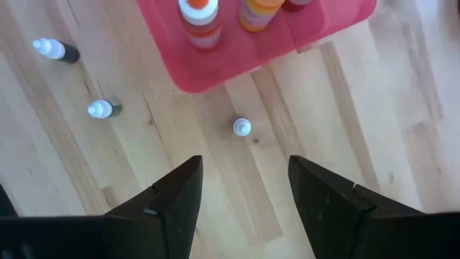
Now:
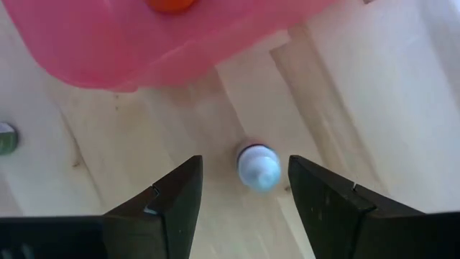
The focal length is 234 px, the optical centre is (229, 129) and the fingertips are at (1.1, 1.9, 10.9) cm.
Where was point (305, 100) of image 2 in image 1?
[266, 98]
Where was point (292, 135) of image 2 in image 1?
[258, 114]
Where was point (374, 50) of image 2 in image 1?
[301, 76]
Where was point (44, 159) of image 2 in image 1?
[133, 119]
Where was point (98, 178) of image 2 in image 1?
[161, 130]
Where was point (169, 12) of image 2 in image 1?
[205, 52]
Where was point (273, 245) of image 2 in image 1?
[247, 169]
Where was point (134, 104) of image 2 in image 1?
[182, 95]
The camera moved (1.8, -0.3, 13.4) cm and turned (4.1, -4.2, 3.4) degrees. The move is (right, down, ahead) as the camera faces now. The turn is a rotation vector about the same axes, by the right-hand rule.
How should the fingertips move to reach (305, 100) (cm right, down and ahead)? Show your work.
Same point in image 1: (266, 98)
Lens distortion: small
Without the rotation = (266, 98) rotated by (-4.1, 4.2, -3.4) degrees = (282, 112)
Parallax in x = 282 − 305 = -23 px
Pixels from centre = 282 − 229 = 53 px
Depth = (focal length × move right − pixels from centre × move ahead) ÷ parallax = (234 × 1.8 − 53 × 13.4) ÷ (-23) = (421.2 − 710.2) ÷ (-23) = -289 ÷ (-23) = 12.6 cm
Right of the camera = (x − centre x) × depth ÷ focal length = (305 − 229) × 12.6 ÷ 234 = 4.1 cm
Down from the camera = (y − centre y) × depth ÷ focal length = (100 − 129) × 12.6 ÷ 234 = -1.6 cm
From the fingertips = (right, down, depth) − fingertips = (4.1, -1.6, 12.6) − (1.1, 1.9, 10.9) = (3.0, -3.5, 1.7) cm
Between the fingers? no
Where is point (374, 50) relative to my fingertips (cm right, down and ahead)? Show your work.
Same point in image 1: (301, 76)
Lens distortion: small
Without the rotation = (301, 76) rotated by (-4.1, 4.2, -3.4) degrees = (316, 88)
Parallax in x = 316 − 374 = -58 px
Pixels from centre = 316 − 229 = 87 px
Depth = (focal length × move right − pixels from centre × move ahead) ÷ parallax = (234 × 1.8 − 87 × 13.4) ÷ (-58) = (421.2 − 1165.8) ÷ (-58) = -744.6 ÷ (-58) = 12.8 cm
Right of the camera = (x − centre x) × depth ÷ focal length = (374 − 229) × 12.8 ÷ 234 = 7.9 cm
Down from the camera = (y − centre y) × depth ÷ focal length = (50 − 129) × 12.8 ÷ 234 = -4.3 cm
From the fingertips = (right, down, depth) − fingertips = (7.9, -4.3, 12.8) − (1.1, 1.9, 10.9) = (6.8, -6.2, 1.9) cm
Between the fingers? no
